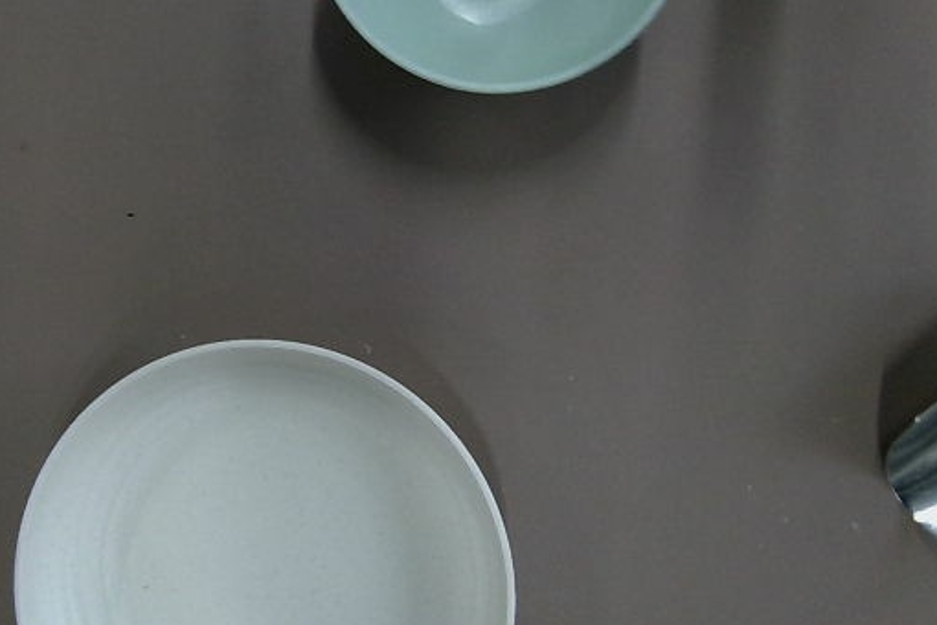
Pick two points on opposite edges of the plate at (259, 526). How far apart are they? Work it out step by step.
Real size ≈ 19.0 cm
Opposite edges: (22, 522), (502, 522)
Size in the image = 502 − 22 = 480 px
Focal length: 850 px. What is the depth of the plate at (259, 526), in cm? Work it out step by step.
Distance from the camera = focal length × real size / size in the image = 850 × 19.0 / 480 = 33.6 cm
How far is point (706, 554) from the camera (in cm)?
34.5
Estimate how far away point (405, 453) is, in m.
0.347
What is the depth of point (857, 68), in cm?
34.4
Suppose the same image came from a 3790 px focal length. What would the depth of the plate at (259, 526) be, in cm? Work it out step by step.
Distance from the camera = focal length × real size / size in the image = 3790 × 19.0 / 480 = 150.0 cm
